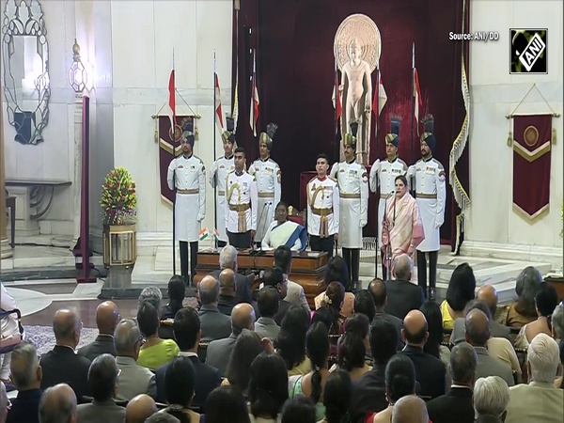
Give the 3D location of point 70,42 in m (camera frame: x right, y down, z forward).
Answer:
(-3.35, -2.68, 13.54)

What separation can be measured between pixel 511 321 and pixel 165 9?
7662mm

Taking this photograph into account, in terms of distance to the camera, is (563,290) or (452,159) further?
(452,159)

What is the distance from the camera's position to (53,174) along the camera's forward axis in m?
13.8

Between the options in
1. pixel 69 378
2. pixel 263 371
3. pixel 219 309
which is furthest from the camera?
pixel 219 309

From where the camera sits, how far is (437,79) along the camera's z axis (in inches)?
464

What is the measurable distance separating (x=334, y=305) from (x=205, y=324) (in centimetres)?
86

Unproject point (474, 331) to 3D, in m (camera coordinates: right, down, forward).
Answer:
(1.02, 0.64, 4.53)

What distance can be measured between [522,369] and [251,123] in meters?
6.87

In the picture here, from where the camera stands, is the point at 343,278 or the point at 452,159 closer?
the point at 343,278

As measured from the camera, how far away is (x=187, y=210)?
10.3 meters

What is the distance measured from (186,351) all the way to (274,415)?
43.8 inches

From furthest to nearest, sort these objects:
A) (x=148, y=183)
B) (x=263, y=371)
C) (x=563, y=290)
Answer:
(x=148, y=183), (x=563, y=290), (x=263, y=371)

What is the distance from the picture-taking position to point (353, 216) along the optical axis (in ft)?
32.2

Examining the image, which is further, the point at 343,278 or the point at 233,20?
the point at 233,20

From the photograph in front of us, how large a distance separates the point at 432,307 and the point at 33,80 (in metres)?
10.2

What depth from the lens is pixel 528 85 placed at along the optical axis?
11141 mm

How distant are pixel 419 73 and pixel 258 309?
7.38 m

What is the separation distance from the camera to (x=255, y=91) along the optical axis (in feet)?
37.2

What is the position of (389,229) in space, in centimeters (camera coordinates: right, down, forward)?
(116, 20, 920)

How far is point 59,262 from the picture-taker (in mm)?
12281

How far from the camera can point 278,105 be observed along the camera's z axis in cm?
1259

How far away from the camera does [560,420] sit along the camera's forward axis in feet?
13.0
